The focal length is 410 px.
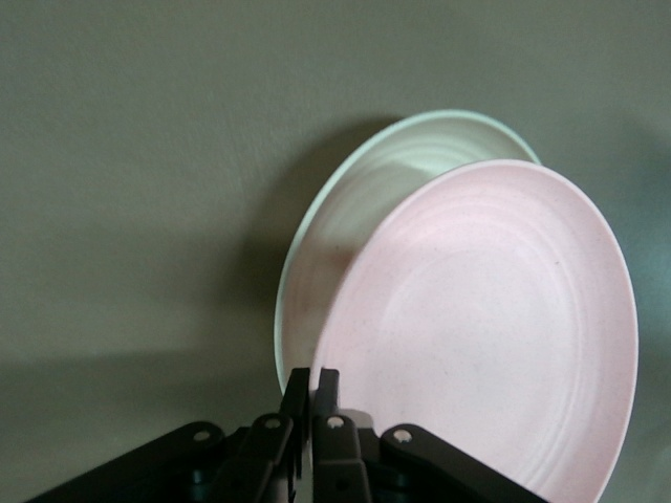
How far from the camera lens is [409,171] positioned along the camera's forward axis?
0.663ft

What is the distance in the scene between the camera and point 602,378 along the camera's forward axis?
0.221 m

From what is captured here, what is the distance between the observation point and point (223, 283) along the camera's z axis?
0.561ft

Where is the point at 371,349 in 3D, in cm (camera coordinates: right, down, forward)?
(1.4, 4.0, 17.5)

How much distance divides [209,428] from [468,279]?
132 mm

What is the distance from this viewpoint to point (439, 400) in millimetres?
197

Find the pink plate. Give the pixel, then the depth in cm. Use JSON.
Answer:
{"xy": [493, 325], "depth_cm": 20.4}

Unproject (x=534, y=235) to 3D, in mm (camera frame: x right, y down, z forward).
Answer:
(94, -10, 196)

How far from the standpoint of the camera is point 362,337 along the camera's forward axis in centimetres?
17.2

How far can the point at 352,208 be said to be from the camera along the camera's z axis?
191 mm

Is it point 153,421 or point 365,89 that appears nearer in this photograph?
point 153,421

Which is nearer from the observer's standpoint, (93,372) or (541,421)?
(93,372)

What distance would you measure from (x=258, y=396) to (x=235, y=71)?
0.141 meters

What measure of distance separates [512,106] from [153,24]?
191mm

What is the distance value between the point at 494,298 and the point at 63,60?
20.0cm

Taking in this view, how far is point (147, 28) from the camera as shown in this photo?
5.61 inches

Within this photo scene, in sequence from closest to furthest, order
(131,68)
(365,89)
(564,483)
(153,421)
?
1. (131,68)
2. (153,421)
3. (365,89)
4. (564,483)

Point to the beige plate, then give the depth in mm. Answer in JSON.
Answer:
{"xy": [346, 241], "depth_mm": 193}

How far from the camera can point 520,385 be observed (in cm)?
21.6
